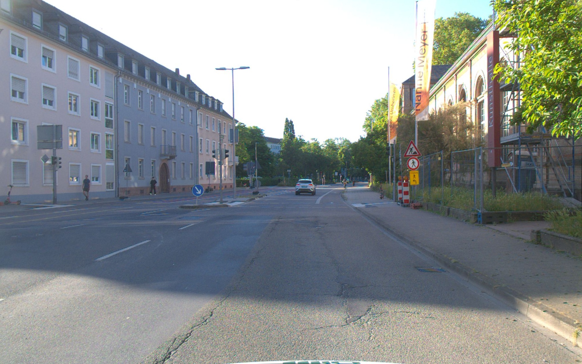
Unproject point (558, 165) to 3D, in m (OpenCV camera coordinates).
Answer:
(9.93, -0.49, 18.51)

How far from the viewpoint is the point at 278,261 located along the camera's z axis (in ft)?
30.0

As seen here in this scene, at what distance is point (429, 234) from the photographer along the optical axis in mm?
12574

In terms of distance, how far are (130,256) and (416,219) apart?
10129 millimetres

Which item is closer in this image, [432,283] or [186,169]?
[432,283]

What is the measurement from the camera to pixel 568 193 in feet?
57.2

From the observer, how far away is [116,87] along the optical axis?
45.7 m

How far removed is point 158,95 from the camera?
5479 cm

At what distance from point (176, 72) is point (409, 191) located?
2193 inches

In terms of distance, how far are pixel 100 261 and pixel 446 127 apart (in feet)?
68.4

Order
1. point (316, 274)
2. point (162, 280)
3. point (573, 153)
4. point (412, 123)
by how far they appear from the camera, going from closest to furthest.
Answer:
point (162, 280) → point (316, 274) → point (573, 153) → point (412, 123)

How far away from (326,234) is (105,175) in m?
34.7

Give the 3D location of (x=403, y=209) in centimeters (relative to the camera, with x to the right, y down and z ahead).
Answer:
(472, 126, 2144)

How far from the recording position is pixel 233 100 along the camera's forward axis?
33.5m

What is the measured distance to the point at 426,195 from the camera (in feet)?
71.7

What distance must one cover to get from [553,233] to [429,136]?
17.7 metres

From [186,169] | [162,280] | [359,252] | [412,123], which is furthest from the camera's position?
[186,169]

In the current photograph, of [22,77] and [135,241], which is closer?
[135,241]

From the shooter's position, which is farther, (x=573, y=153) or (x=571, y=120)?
(x=573, y=153)

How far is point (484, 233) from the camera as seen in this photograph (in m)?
12.1

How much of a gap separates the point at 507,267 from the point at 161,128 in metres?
51.6

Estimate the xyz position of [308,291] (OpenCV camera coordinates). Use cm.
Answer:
(17, 150, 684)

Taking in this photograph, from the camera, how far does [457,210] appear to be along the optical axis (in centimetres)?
1681
